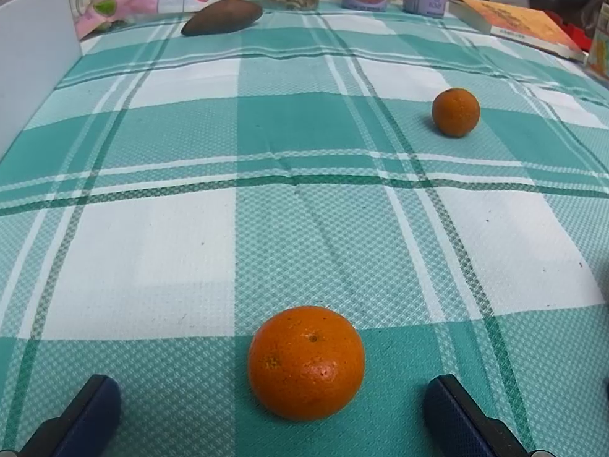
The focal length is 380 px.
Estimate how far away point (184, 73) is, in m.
0.270
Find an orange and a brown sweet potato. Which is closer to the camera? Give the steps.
Orange: pixel (305, 355), depth ≈ 9.5 cm
Brown sweet potato: pixel (230, 15), depth ≈ 32.7 cm
Comparison: 9.5 < 32.7
Closer to the camera: orange
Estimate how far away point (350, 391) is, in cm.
9.7
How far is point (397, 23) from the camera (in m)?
0.377
